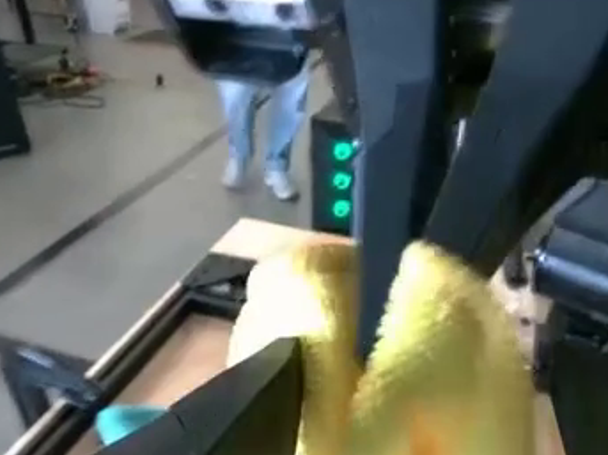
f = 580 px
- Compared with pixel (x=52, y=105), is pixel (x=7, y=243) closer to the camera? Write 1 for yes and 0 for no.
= 1
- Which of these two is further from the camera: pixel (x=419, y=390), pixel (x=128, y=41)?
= pixel (x=128, y=41)
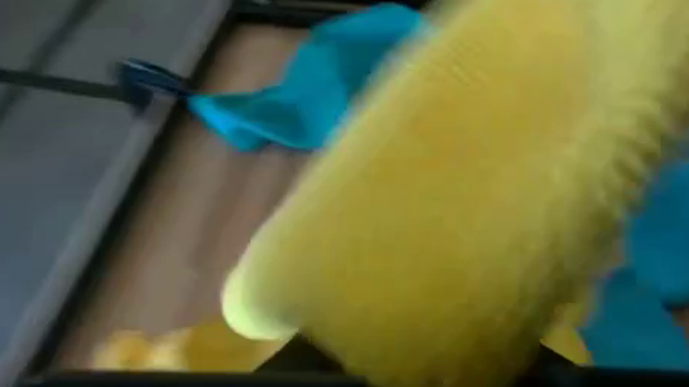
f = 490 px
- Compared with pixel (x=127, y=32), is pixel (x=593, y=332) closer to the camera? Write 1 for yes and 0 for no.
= 1
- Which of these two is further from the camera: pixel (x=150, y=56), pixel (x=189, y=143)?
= pixel (x=150, y=56)
